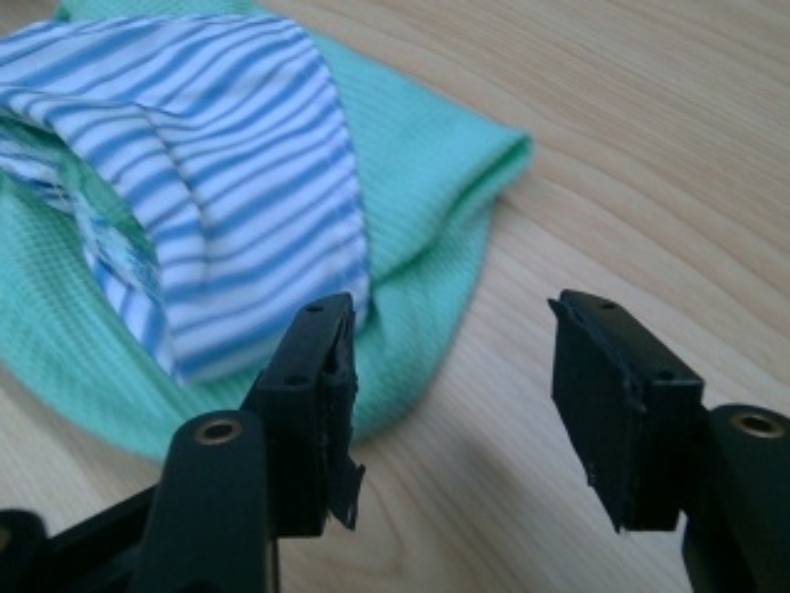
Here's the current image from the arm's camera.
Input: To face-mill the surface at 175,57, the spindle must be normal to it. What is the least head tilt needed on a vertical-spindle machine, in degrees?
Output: 7
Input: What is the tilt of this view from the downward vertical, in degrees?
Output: 30
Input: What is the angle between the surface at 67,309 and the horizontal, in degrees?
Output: 17
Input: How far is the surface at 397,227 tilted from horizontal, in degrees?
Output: 14
